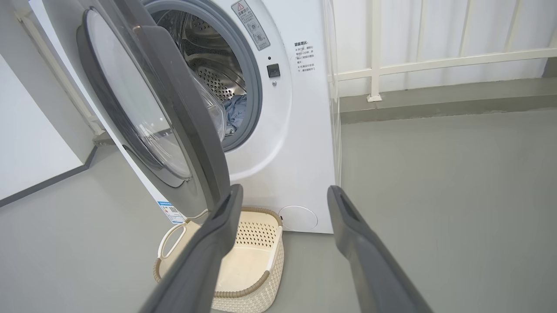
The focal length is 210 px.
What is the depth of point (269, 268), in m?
0.385
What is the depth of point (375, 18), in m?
0.880
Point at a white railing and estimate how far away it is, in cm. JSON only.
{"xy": [376, 71], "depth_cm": 98.9}
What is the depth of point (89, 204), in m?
0.980
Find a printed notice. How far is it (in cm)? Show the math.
Position in the image: (302, 46)
Edges: (303, 41), (306, 71)
Span in the image = √((306 − 303)² + (71 − 41)²) = 30 px
True span ≈ 4.5 cm
Distance = focal length × true span ÷ span in the image = 210 × 4.5 ÷ 30 = 31.5 cm
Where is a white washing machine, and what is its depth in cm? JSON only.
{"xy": [254, 44], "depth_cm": 36.0}
